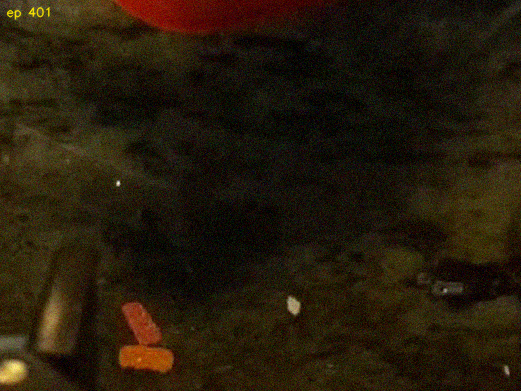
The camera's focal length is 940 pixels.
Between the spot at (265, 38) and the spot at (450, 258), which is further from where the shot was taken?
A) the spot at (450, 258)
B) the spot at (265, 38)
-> A
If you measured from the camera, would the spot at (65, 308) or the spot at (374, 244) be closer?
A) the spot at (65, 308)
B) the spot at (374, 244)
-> A
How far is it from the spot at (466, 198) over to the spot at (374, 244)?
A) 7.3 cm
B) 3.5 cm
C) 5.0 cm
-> C
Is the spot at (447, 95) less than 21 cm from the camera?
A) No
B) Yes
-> A
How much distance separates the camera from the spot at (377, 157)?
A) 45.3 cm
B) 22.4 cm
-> A
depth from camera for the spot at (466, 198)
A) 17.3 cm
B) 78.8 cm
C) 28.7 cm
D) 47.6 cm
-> D
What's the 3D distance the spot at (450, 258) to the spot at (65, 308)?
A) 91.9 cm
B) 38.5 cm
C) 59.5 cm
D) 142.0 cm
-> B
